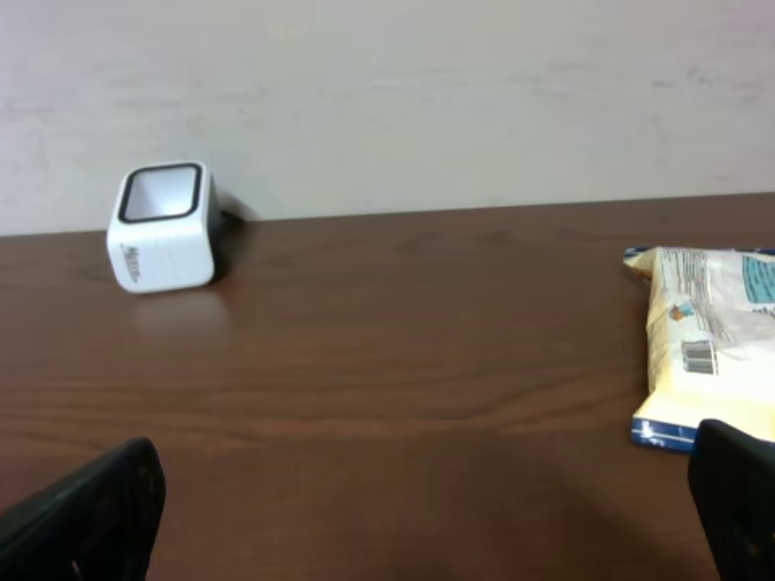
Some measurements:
gap between jaw tips and the snack bag at 749,368 in cm? Just the number.
28
